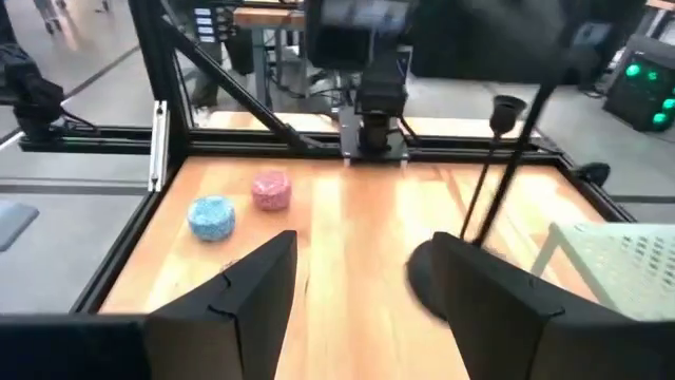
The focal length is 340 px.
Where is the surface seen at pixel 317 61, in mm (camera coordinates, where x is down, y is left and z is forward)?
(-67, 10, 182)

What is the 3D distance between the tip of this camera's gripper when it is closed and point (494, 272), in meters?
0.042

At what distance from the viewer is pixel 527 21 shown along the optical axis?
0.163 meters

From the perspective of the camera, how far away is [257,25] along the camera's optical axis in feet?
5.454

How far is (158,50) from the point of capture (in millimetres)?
523

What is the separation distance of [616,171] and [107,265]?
2.781 metres

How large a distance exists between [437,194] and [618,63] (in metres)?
3.483

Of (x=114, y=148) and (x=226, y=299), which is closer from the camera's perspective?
(x=226, y=299)

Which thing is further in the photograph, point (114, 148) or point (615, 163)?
point (615, 163)

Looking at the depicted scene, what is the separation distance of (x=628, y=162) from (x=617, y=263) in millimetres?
2684

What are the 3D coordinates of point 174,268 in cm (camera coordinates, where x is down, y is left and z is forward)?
(10.4, 20.7, 43.6)

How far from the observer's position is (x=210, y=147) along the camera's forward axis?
25.13 inches

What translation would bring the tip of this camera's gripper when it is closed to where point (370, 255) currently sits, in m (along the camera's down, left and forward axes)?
(0.075, -0.037, 0.359)

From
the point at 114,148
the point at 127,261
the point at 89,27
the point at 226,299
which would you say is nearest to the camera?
the point at 226,299

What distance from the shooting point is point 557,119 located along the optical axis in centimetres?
280.4

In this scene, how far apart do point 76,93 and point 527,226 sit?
333.0 centimetres

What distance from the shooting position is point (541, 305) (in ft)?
0.202

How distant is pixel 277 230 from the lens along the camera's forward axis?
0.498 m

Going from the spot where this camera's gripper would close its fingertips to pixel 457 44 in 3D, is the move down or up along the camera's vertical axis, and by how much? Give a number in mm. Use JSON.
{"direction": "up", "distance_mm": 92}

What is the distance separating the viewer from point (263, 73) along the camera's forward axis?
1.830m

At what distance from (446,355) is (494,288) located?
343 mm

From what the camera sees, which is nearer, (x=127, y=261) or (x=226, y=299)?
(x=226, y=299)

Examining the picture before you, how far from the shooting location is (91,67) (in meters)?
3.090

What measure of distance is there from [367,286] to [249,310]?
1.252 ft

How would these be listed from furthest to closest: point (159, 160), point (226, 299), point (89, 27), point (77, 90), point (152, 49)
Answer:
point (89, 27)
point (77, 90)
point (159, 160)
point (152, 49)
point (226, 299)

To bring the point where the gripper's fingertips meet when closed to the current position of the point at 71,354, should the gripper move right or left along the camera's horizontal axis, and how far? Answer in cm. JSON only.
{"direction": "left", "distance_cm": 3.7}

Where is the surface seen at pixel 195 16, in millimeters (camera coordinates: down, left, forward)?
(-872, 715, 1730)
